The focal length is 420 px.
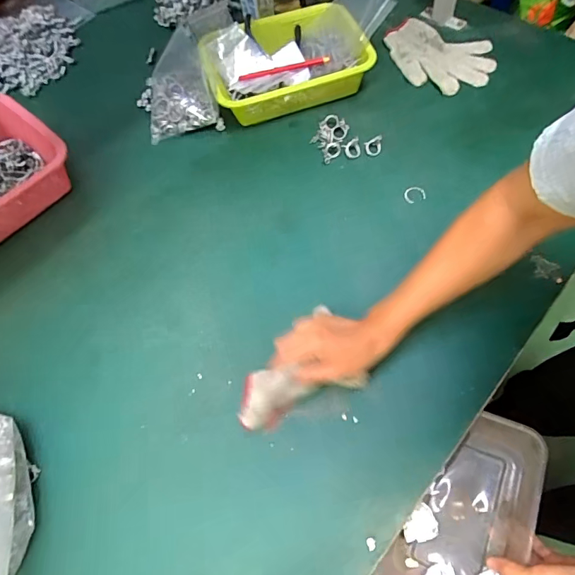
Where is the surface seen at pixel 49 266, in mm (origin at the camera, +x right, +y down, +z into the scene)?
(-345, -32, 644)

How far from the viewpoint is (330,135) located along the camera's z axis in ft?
2.207

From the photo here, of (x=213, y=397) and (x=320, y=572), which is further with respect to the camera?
(x=213, y=397)

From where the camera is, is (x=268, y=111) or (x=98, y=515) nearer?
(x=98, y=515)

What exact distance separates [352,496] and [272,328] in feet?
0.718

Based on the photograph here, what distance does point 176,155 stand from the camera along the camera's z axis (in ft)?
2.363

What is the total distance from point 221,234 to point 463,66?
52.4 cm

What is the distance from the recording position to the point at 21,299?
0.617m

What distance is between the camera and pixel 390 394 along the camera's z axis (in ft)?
1.661

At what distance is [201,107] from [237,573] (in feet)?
2.132

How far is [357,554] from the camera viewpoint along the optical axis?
1.427 feet

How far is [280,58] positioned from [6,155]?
1.592 feet

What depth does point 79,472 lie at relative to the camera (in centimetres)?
50.2

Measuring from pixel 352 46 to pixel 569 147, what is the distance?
525 mm

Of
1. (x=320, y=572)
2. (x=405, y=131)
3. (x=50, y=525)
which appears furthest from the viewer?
(x=405, y=131)

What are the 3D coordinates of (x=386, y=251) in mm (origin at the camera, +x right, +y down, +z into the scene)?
(140, -51, 584)

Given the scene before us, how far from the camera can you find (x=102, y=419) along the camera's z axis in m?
0.529

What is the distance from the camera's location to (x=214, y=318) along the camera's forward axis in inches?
22.50

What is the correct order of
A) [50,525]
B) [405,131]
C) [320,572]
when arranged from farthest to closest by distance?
[405,131] > [50,525] > [320,572]

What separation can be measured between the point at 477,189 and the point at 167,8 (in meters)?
0.748

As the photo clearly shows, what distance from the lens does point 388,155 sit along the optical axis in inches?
25.69

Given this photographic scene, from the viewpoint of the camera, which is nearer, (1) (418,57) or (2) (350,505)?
(2) (350,505)

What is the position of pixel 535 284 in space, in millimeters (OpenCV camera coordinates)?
(330, -5, 540)
